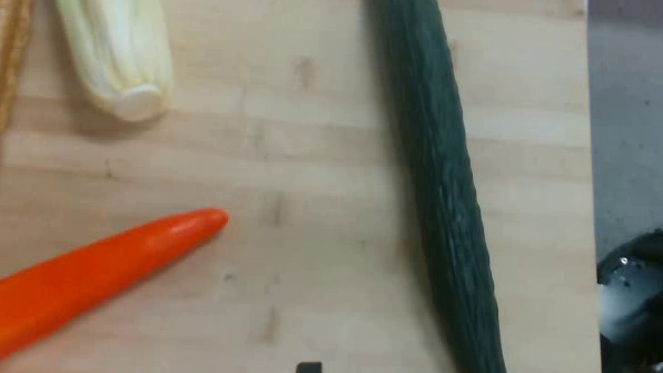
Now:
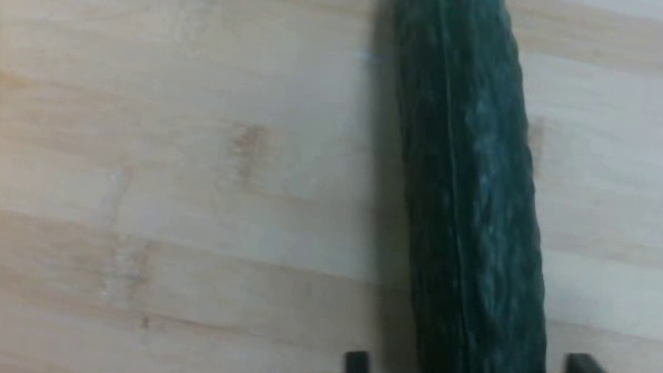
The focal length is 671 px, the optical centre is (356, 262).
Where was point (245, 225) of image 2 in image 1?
[308, 107]
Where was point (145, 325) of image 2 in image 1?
[264, 159]
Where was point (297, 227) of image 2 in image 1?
[335, 106]
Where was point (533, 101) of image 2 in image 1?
[450, 33]
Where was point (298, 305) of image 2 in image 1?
[341, 143]
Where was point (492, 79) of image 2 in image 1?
[426, 15]
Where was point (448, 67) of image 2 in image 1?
[404, 12]
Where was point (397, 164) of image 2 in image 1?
[383, 70]
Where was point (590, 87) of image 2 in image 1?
[479, 24]
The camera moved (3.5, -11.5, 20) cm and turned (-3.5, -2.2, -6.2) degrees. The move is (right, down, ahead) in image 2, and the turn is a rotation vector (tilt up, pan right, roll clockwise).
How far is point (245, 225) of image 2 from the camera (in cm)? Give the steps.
Match in image 1: (308, 107)
Lens distortion: small
Without the rotation = (308, 107) rotated by (3.5, 2.2, 6.2) degrees = (353, 61)
Parallax in y = 61 − 225 = -164 px
Pixels from centre = 61 − 262 = -201 px
Depth = (focal length × move down − pixels from centre × move ahead) / parallax = (671 × (-11.5) − (-201) × 20) / (-164) = (-7716.5 − (-4020)) / (-164) = -3696.5 / (-164) = 22.5 cm
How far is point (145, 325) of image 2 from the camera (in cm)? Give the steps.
Match in image 1: (264, 159)
Lens distortion: small
Without the rotation = (264, 159) rotated by (3.5, 2.2, 6.2) degrees = (303, 109)
Parallax in y = 109 − 325 = -216 px
Pixels from centre = 109 − 262 = -153 px
Depth = (focal length × move down − pixels from centre × move ahead) / parallax = (671 × (-11.5) − (-153) × 20) / (-216) = (-7716.5 − (-3060)) / (-216) = -4656.5 / (-216) = 21.6 cm
